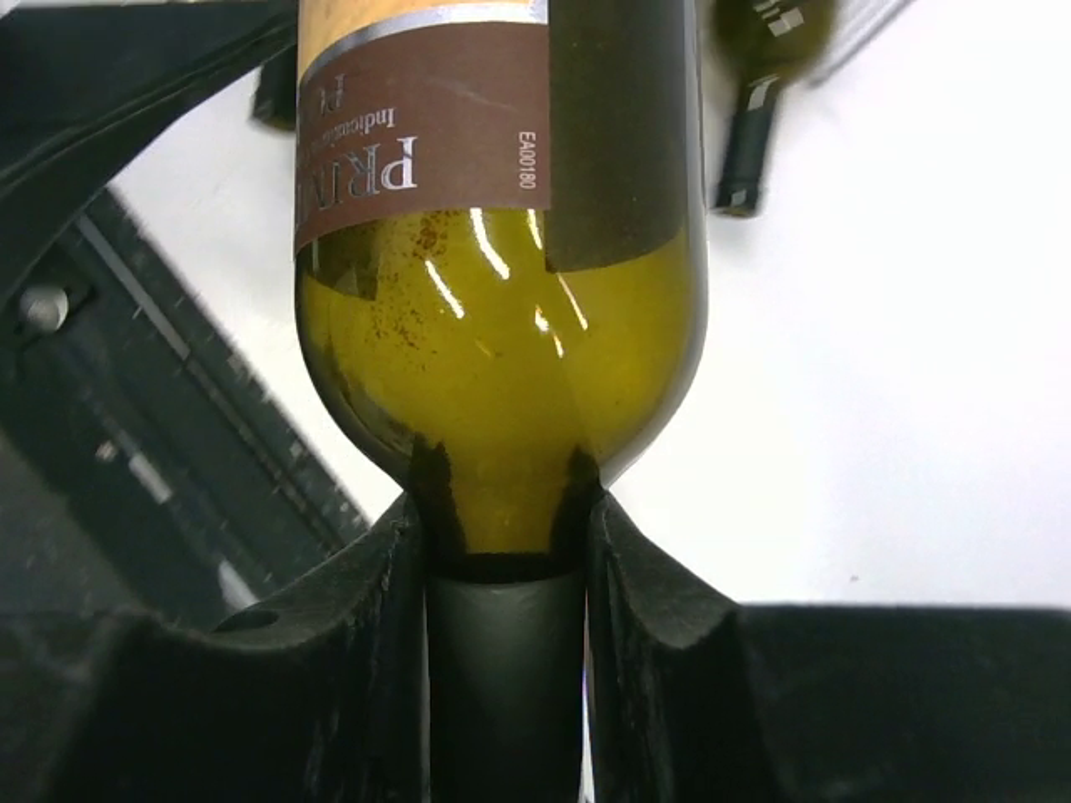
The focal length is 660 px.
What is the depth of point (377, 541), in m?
0.105
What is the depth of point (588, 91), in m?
0.100
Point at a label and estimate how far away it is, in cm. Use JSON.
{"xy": [422, 92], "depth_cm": 9.8}
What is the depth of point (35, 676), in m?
0.032
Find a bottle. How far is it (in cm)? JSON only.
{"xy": [499, 233], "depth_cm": 10.0}
